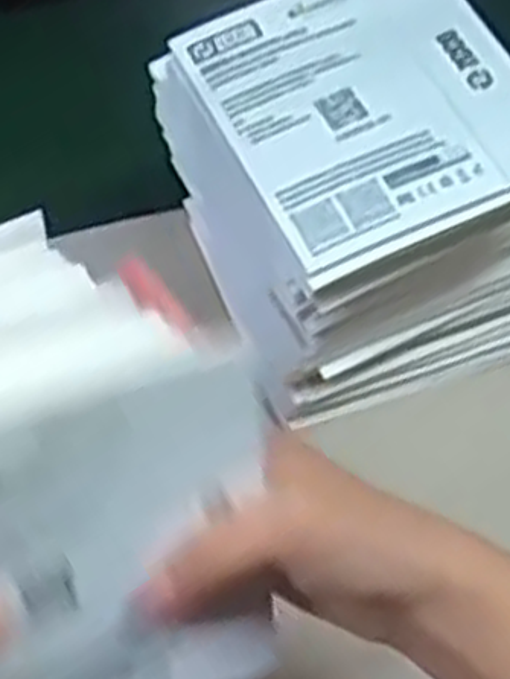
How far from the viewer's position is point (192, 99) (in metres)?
0.45

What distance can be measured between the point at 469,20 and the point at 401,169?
79mm

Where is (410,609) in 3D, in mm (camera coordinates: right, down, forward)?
(46, 80, 339)

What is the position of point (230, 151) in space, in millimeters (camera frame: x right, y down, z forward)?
(-9, -70, 437)

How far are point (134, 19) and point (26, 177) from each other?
10.7 cm

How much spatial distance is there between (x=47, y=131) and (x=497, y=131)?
1.008 ft

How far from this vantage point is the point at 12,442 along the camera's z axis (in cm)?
29.1

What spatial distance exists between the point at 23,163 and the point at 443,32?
28.8 cm

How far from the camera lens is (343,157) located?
0.43 m

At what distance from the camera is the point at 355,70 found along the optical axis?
450mm

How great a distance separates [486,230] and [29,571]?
0.23m

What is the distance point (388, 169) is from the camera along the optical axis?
0.42 meters

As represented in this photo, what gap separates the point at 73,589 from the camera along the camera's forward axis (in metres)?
0.32

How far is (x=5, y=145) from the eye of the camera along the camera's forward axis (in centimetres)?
66.1

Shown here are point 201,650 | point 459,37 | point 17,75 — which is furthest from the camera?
point 17,75

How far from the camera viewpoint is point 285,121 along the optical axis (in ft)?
1.43

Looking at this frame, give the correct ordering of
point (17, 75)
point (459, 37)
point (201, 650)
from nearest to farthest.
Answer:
point (201, 650)
point (459, 37)
point (17, 75)

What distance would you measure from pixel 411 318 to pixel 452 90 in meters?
0.09

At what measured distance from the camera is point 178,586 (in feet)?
1.05

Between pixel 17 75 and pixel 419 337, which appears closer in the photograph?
pixel 419 337

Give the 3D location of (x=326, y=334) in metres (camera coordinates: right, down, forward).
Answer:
(0.028, -0.002, 0.453)

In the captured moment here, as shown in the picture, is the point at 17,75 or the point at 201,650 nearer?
the point at 201,650
